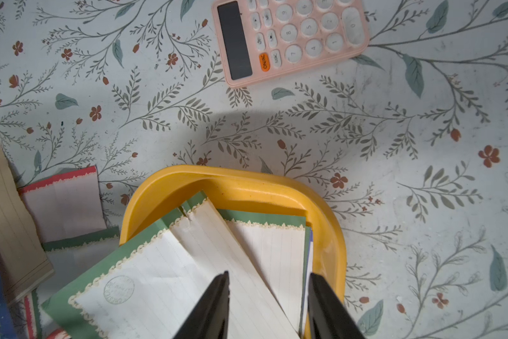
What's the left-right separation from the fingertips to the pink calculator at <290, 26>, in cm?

right: 1.5 centimetres

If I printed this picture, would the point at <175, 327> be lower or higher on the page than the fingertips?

lower

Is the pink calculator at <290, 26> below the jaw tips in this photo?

no

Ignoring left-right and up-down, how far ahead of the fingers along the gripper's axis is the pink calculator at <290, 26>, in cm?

around 17.4 centimetres

